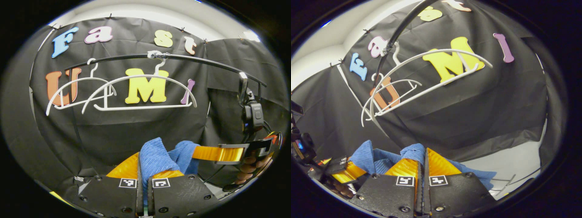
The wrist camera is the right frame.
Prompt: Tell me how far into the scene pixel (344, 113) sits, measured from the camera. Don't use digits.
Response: fifty-five centimetres

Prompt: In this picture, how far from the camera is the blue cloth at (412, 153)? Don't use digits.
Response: eleven centimetres

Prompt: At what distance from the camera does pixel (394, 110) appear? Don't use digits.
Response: seventy-eight centimetres

